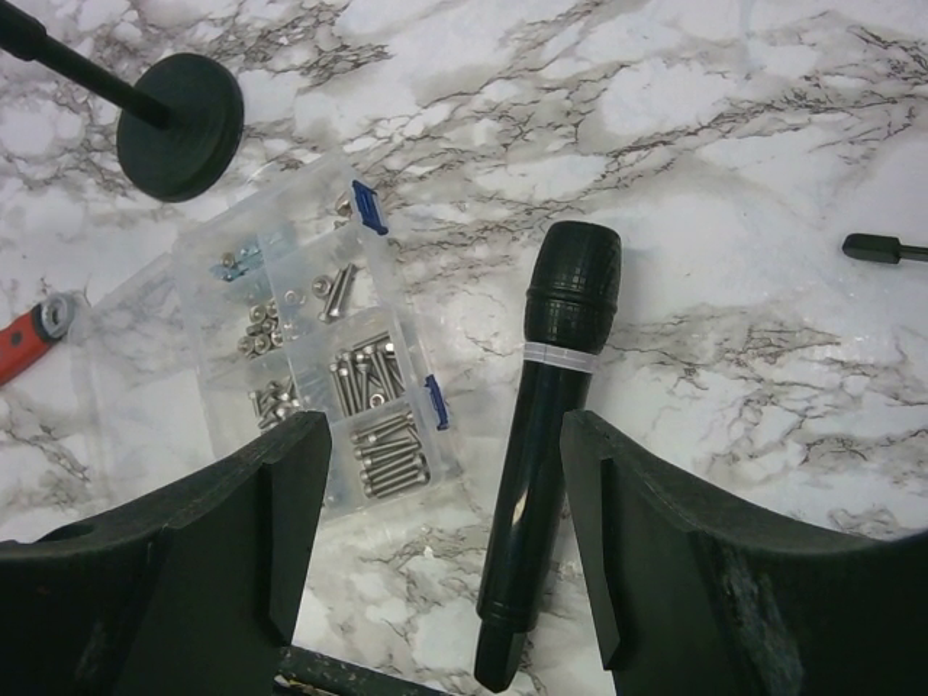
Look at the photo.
Prompt: Moving the screw-filled box @ (276, 312) horizontally to reach the black microphone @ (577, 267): right or left?
[A] right [B] left
Response: A

Prompt: i'm wondering: would 14 inches forward leave the fingertips short of the screw-filled box @ (276, 312)?
[A] Yes [B] No
Response: B

